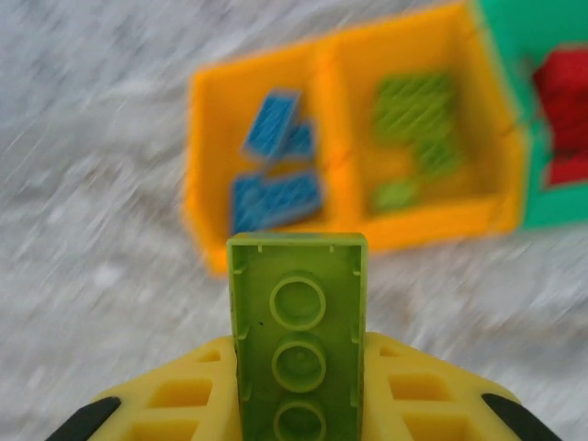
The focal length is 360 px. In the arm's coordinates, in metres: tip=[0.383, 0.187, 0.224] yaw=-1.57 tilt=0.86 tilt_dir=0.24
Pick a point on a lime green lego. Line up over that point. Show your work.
Lime green lego: pixel (297, 284)
Where the gripper would land: (299, 356)
Gap right in the image ≈ 0.006 m
Gap up in the image ≈ 0.014 m
Image right, in the arm's axes = (cos(yaw), sin(yaw)) = (cos(-1.57), sin(-1.57)) = (0.001, -1.000)
Image up, in the arm's axes = (-sin(yaw), cos(yaw)) = (1.000, 0.001)
Move = gap right × image right + gap up × image up = 0.006 × (0.001, -1.000) + 0.014 × (1.000, 0.001) = (0.014, -0.006) m
New position = tip + move = (0.383, 0.187) + (0.014, -0.006) = (0.397, 0.181) m
Distance to move = √(0.014² + (-0.006)²) = 0.015 m
Already lined up (within 0.02 m)? 0.015 < 0.02, so yes
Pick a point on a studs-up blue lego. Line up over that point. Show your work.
Studs-up blue lego: pixel (266, 202)
Where the gripper would land: (299, 356)
Gap right in the image ≈ -0.069 m
Gap up in the image ≈ 0.125 m
Image right, in the arm's axes = (cos(yaw), sin(yaw)) = (cos(-1.57), sin(-1.57)) = (0.001, -1.000)
Image up, in the arm's axes = (-sin(yaw), cos(yaw)) = (1.000, 0.001)
Move = gap right × image right + gap up × image up = -0.069 × (0.001, -1.000) + 0.125 × (1.000, 0.001) = (0.125, 0.069) m
New position = tip + move = (0.383, 0.187) + (0.125, 0.069) = (0.508, 0.256) m
Distance to move = √(0.125² + 0.069²) = 0.143 m
Already lined up (within 0.02 m)? 0.143 ≥ 0.02, so no
